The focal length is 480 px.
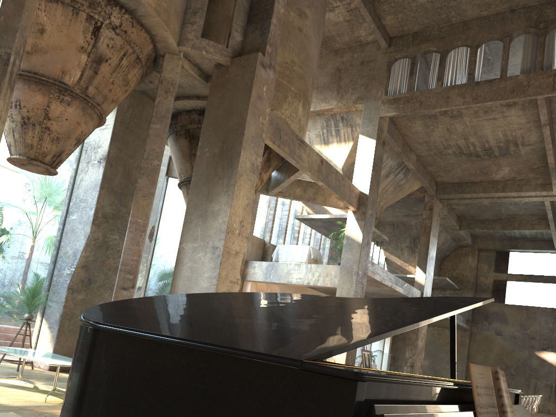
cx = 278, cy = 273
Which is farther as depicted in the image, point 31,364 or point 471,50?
point 471,50

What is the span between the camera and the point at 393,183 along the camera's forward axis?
64.8ft

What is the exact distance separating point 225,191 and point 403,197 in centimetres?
1532

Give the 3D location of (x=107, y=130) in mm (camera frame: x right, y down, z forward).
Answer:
(-3743, -3122, 10459)

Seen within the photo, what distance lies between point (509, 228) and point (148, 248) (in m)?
18.8

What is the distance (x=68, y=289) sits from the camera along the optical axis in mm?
10040

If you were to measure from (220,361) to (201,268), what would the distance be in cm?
753

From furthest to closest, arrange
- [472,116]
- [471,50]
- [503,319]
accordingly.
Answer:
1. [503,319]
2. [472,116]
3. [471,50]

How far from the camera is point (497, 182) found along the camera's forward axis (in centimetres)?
1979

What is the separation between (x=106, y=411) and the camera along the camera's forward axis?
117cm

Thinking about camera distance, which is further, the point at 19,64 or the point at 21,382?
the point at 21,382

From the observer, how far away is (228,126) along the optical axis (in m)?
8.78

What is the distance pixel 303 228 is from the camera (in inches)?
2420

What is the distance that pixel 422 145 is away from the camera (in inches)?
698

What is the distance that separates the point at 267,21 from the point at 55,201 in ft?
128

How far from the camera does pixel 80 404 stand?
1.24 meters

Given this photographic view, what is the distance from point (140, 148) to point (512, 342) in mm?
23680

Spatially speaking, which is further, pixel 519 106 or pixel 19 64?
pixel 519 106

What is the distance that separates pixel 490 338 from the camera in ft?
90.0

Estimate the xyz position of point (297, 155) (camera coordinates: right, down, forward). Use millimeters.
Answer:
(471, -2881, 11648)

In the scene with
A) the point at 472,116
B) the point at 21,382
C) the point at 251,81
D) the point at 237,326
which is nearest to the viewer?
the point at 237,326

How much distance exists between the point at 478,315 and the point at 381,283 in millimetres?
14602

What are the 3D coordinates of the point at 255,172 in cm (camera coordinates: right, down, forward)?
(-42, -186, 884)
